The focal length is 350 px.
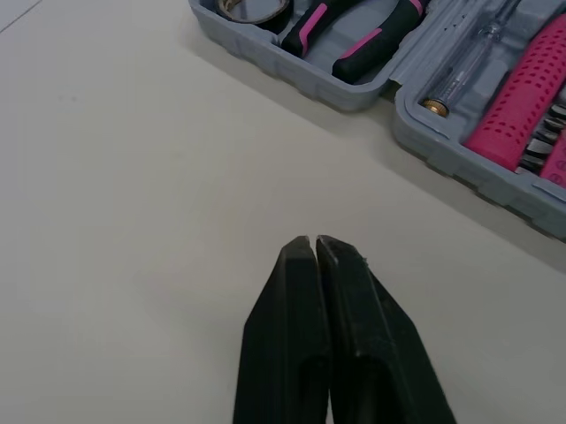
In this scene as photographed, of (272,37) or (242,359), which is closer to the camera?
(242,359)

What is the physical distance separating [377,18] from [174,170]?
0.443ft

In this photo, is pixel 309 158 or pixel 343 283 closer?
pixel 343 283

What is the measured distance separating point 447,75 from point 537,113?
4.3 cm

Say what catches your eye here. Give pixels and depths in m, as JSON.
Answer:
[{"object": "case wall", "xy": [354, 93], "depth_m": 0.158}]

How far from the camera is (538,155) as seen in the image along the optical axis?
15.4 cm

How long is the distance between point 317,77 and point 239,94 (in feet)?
0.14

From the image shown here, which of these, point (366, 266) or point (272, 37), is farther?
point (272, 37)

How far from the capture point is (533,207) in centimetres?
14.1

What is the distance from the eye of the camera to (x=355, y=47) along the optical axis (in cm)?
16.6

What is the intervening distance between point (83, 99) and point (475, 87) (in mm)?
204

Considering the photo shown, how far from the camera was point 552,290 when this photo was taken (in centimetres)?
14.2

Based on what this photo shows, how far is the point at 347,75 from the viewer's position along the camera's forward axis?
0.17m

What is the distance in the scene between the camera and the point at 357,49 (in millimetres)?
165

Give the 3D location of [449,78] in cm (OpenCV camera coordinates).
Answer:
(8.0, -6.5, 16.7)

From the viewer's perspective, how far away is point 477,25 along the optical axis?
0.18 m

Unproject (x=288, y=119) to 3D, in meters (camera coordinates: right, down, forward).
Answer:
(0.002, -0.047, 0.177)

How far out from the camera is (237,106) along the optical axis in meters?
0.18
